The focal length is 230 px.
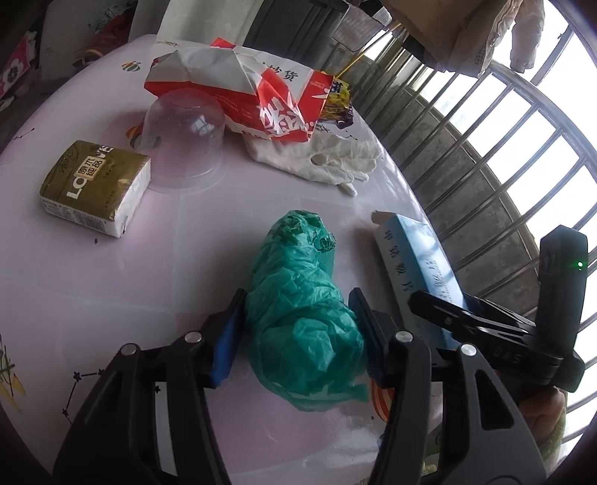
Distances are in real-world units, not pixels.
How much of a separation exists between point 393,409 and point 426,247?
0.180 meters

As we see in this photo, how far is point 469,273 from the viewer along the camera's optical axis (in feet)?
2.567

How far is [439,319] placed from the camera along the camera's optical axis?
0.444 ft

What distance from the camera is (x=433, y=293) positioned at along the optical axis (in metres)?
0.158

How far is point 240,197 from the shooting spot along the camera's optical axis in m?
0.178

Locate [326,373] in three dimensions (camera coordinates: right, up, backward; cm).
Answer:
(1.0, -5.1, -7.5)

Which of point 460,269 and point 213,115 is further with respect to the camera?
point 460,269

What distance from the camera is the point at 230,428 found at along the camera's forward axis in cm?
8.7

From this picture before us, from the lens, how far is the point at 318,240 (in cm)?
13.0

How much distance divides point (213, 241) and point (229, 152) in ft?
0.330

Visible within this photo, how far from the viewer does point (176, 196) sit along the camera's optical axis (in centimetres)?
15.0

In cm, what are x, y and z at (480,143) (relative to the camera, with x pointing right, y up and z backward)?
(79.5, 41.7, -70.3)

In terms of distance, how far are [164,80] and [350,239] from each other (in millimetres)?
209

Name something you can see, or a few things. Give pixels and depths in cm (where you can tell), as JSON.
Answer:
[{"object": "crumpled green plastic bag", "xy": [299, 299], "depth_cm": 9.2}, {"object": "box", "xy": [422, 254], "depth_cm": 18.3}, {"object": "pink table", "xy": [93, 299]}, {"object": "gold tissue pack", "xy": [97, 187]}, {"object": "upturned clear cup", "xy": [187, 142]}]

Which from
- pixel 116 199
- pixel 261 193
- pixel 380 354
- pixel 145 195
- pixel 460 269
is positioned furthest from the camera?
pixel 460 269

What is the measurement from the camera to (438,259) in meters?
0.192

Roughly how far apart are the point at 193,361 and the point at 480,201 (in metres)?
1.074

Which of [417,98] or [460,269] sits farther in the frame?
[417,98]
